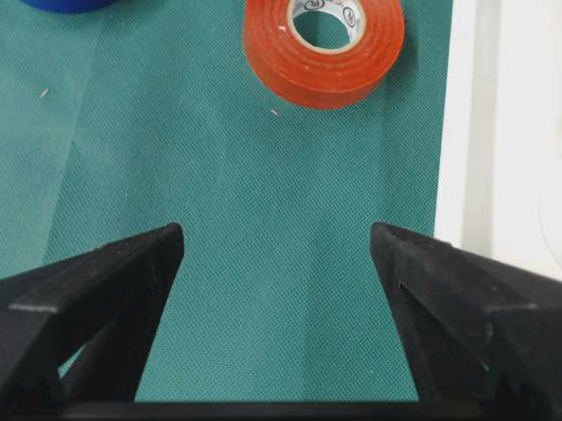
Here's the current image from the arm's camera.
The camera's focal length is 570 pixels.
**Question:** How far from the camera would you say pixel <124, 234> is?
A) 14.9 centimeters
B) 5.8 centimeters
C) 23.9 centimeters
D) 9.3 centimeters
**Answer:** C

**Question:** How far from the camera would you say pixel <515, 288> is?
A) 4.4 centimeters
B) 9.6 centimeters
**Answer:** B

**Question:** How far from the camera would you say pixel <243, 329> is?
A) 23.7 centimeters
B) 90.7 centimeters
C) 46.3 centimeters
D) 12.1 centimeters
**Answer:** A

